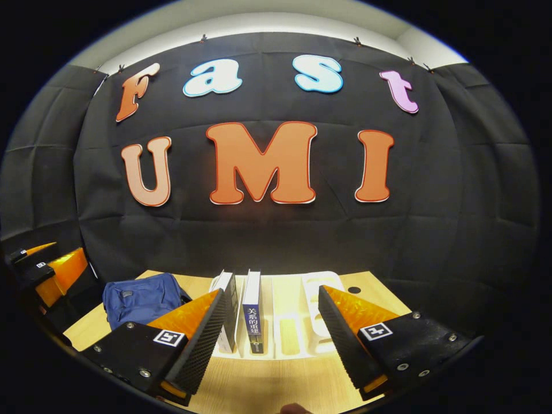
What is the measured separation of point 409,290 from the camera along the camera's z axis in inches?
32.50

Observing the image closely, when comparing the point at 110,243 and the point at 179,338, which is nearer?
the point at 179,338

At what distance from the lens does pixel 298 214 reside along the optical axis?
69.4 centimetres

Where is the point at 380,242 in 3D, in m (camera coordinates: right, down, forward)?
(0.505, 0.188, 0.775)

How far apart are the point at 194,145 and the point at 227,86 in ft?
0.995

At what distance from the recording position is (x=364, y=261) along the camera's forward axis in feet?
2.603

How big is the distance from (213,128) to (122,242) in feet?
2.185

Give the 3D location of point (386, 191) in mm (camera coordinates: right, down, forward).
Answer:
(485, -78, 708)

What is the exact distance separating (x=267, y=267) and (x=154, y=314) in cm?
49.8

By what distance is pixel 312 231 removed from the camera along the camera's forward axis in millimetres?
718

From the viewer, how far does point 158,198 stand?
610mm

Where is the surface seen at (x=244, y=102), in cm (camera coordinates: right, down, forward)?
(-10.9, -44.2, 57.5)

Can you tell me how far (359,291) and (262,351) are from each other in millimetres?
514

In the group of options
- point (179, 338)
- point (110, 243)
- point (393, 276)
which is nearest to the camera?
point (179, 338)

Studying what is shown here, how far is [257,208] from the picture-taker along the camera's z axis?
2.210 ft

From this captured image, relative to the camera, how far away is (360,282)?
73.5cm

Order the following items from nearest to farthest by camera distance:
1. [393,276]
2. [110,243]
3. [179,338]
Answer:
[179,338] → [110,243] → [393,276]

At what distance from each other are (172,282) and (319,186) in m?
0.677

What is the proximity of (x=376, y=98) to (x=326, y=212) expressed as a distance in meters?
0.661

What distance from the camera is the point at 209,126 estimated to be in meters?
0.581

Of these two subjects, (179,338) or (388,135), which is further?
(388,135)

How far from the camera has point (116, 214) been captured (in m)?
0.542
